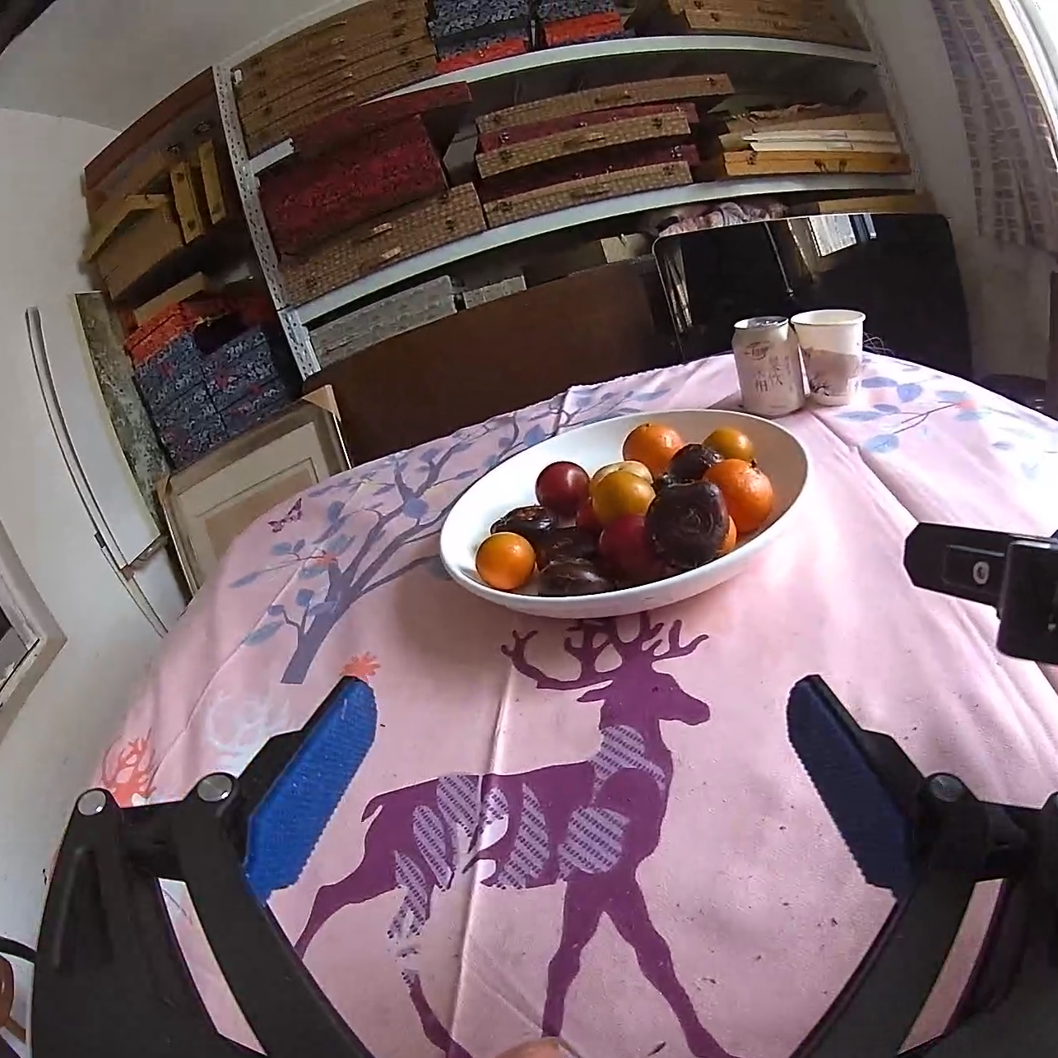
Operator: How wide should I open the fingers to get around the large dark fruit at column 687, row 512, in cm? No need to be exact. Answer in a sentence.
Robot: The large dark fruit at column 687, row 512 is roughly 4 centimeters across.
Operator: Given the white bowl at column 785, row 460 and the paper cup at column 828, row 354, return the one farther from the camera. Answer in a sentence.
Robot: Of the white bowl at column 785, row 460 and the paper cup at column 828, row 354, the one with the larger depth is the paper cup.
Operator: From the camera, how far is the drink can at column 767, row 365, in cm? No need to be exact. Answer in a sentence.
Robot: The drink can at column 767, row 365 lies at roughly 42 centimeters from the camera.
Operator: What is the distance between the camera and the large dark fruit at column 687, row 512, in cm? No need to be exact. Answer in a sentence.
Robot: From where the picture was taken, the large dark fruit at column 687, row 512 is about 24 centimeters away.
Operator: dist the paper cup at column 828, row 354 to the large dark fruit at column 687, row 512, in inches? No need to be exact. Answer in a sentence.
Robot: From the paper cup at column 828, row 354 to the large dark fruit at column 687, row 512 it is 11 inches.
